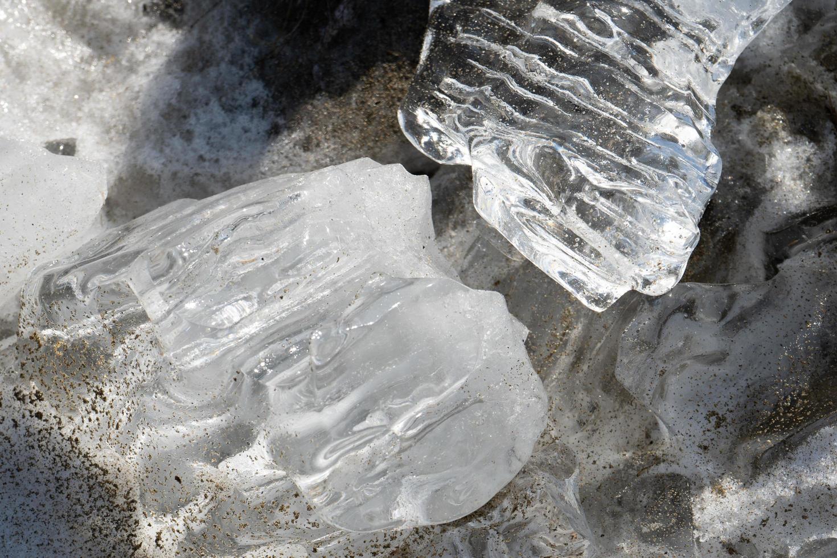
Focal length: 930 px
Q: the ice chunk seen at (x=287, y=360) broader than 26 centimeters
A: Nope.
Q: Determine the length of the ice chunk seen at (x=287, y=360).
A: Roughly 20.0 centimeters.
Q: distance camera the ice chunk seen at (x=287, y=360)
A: Roughly 35.0 centimeters.
